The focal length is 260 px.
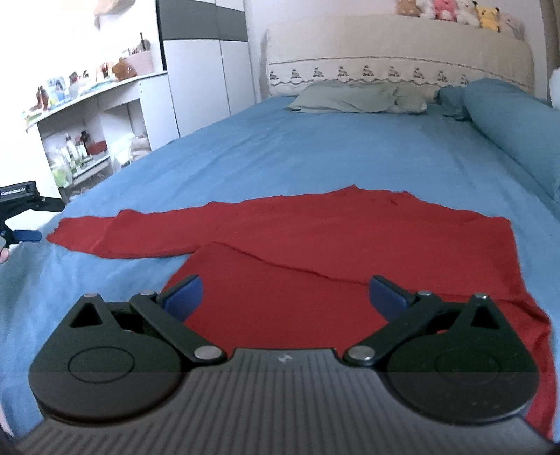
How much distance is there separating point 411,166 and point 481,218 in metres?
0.291

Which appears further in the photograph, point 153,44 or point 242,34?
point 242,34

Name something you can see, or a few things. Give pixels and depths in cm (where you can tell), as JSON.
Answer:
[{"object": "rolled blue duvet", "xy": [515, 126]}, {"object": "blue bedsheet", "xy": [315, 150]}, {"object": "red long-sleeved garment", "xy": [315, 245], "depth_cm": 37.9}, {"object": "grey-green pillow", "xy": [356, 98]}, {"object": "wardrobe", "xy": [207, 70], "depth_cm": 143.1}, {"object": "cream headboard", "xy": [399, 56], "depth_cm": 116.9}]

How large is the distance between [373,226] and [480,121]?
2.810 feet

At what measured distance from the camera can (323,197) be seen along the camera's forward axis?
19.52 inches

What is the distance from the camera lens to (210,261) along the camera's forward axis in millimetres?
365

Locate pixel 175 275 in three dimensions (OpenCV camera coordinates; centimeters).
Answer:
(-15.5, 6.8, 34.0)

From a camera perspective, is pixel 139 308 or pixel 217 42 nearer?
pixel 139 308

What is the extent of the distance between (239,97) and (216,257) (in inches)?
62.09

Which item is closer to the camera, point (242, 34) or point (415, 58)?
point (415, 58)

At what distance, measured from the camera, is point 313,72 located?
1.406 m

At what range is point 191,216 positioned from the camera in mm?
475

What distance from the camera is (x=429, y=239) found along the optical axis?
35.4 cm

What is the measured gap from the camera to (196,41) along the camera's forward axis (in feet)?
4.146

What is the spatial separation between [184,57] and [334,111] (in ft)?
3.021

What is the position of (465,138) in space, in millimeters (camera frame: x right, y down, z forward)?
(676, -333, 775)

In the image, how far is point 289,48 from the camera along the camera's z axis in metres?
1.375

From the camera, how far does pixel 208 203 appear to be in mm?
521
